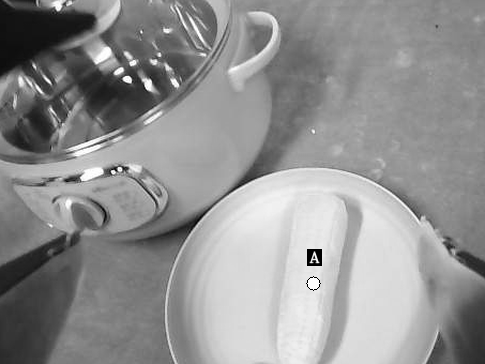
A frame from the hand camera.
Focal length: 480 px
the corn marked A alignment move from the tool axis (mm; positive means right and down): [40, 130]
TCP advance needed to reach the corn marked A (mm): 157
